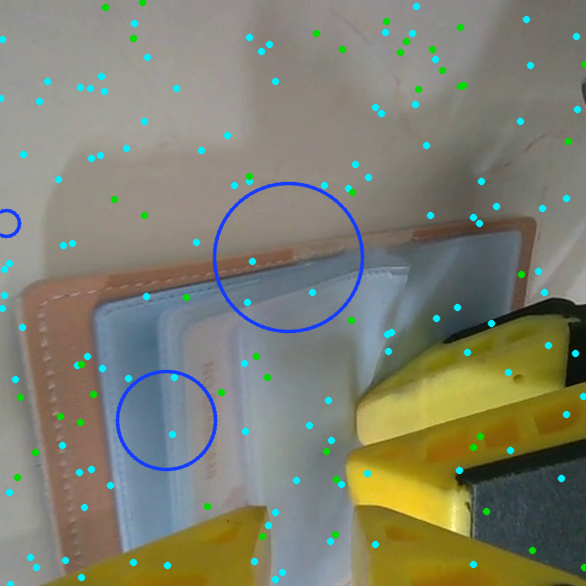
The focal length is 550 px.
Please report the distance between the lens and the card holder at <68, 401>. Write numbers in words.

Eleven centimetres

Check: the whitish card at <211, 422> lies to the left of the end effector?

Yes

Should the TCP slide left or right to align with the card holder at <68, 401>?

Left

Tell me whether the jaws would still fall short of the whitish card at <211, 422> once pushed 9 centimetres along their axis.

No

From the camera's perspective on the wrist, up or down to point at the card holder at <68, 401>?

Up

